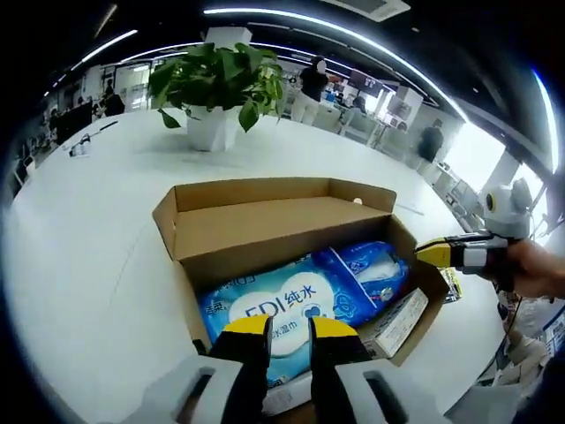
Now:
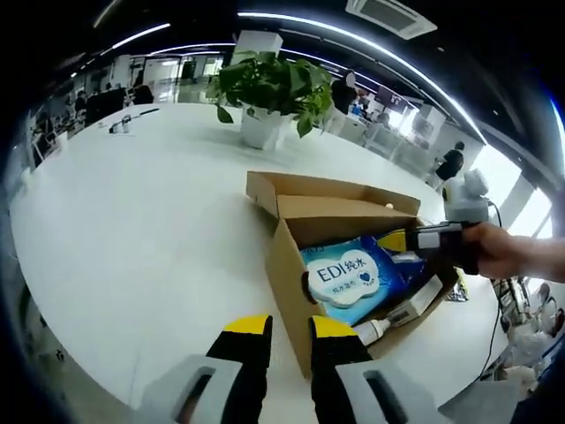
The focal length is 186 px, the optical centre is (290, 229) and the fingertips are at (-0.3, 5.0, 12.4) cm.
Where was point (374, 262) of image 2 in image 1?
[330, 287]
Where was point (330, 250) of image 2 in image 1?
[266, 279]
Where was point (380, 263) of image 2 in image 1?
[340, 287]
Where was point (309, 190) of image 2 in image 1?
[243, 195]
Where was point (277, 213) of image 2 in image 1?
[172, 252]
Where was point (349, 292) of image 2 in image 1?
[286, 338]
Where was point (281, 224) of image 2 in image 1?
[175, 267]
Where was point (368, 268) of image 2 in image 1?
[318, 299]
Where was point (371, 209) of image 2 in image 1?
[327, 214]
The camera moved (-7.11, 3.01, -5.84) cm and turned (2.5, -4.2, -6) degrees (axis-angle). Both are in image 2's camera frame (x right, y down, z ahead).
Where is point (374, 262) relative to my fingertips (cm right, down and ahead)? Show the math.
Same point in image 1: (330, 287)
Lens distortion: small
With the camera's turn undone = (330, 287) rotated by (-2.5, 4.2, 6) degrees = (338, 302)
Parallax in y = 302 - 262 = 40 px
Pixels from centre = 302 - 229 = 73 px
Depth = (focal length * move down - pixels from centre * move ahead) / parallax = (186 * 3.01 - 73 * (-5.84)) / 40 = (559.86 - (-426.32)) / 40 = 986.18 / 40 = 24.7 cm
Right of the camera: about 12.1 cm
Down from the camera: about 4.7 cm
From the fingertips = (right, down, depth) - fingertips = (12.1, 4.7, 24.7) - (-0.3, 5.0, 12.4) = (12.4, -0.3, 12.3) cm
Between the fingers? no
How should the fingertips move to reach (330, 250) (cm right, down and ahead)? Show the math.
Same point in image 1: (266, 279)
Lens distortion: small
With the camera's turn undone = (266, 279) rotated by (-2.5, 4.2, 6) degrees = (274, 285)
Parallax in x = 274 - 330 = -56 px
Pixels from centre = 274 - 290 = -16 px
Depth = (focal length * move right - pixels from centre * move ahead) / parallax = (186 * (-7.11) - (-16) * (-5.84)) / (-56) = (-1322.46 - 93.44) / (-56) = -1415.9 / (-56) = 25.3 cm
Right of the camera = (x - centre x) * depth / focal length = (330 - 290) * 25.3 / 186 = 5.4 cm
Down from the camera = (y - centre y) * depth / focal length = (250 - 229) * 25.3 / 186 = 2.9 cm
From the fingertips = (right, down, depth) - fingertips = (5.4, 2.9, 25.3) - (-0.3, 5.0, 12.4) = (5.7, -2.1, 12.9) cm
Between the fingers? no
